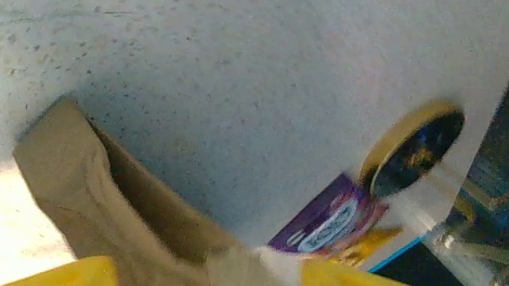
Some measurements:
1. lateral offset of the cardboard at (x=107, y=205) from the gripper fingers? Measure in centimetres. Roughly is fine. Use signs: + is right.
-5
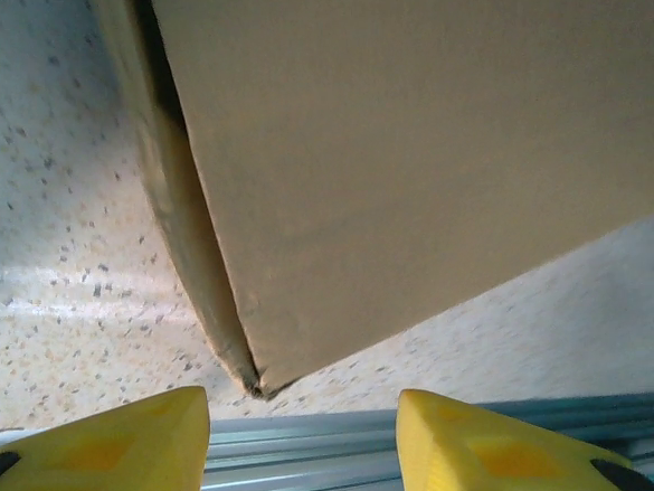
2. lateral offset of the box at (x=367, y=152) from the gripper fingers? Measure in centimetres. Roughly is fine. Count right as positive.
2
